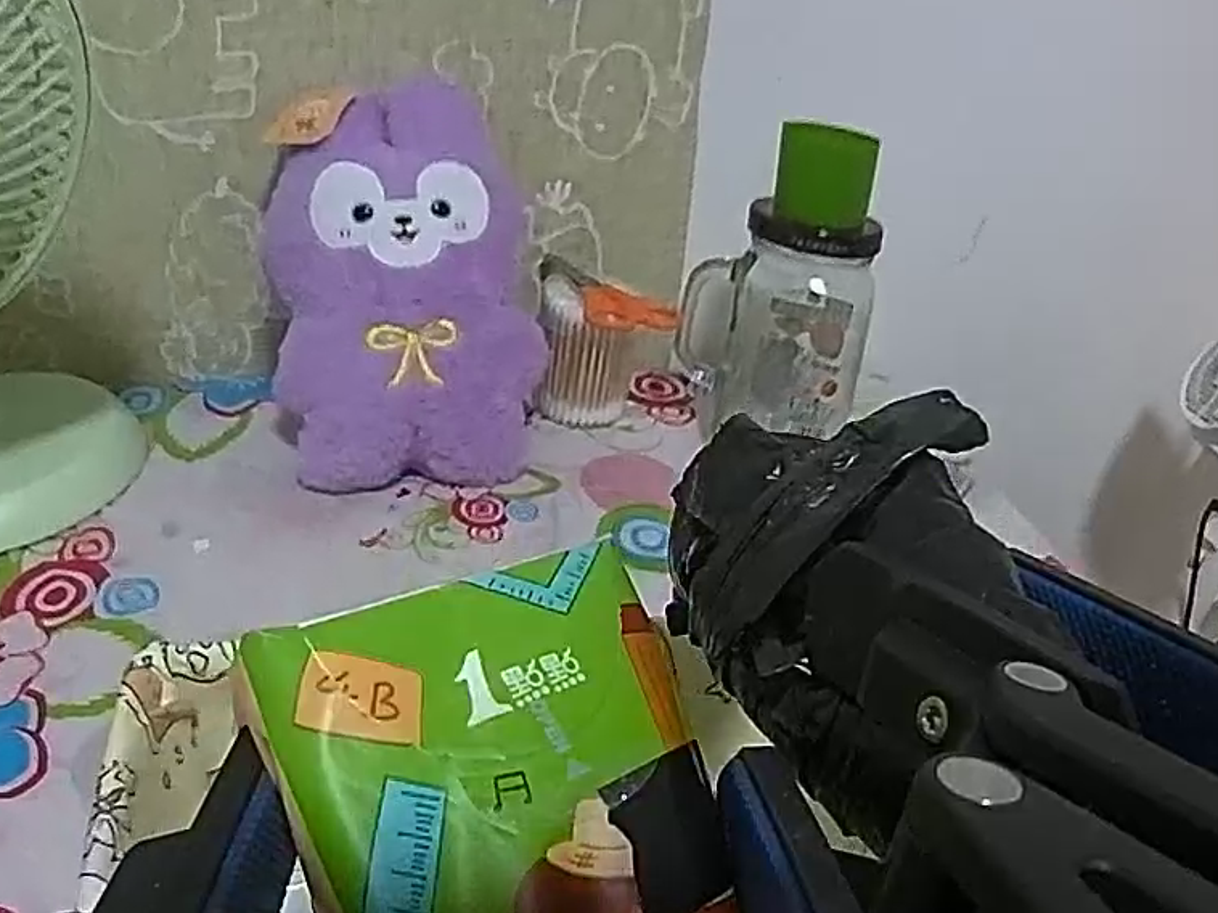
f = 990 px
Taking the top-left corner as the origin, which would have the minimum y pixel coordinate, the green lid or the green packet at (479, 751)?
the green lid

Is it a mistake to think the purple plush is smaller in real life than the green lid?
yes

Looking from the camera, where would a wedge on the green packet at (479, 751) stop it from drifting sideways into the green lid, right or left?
right

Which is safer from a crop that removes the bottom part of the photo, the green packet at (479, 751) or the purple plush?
the purple plush

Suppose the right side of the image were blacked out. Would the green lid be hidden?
yes

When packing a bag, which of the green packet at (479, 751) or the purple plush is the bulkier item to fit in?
the purple plush

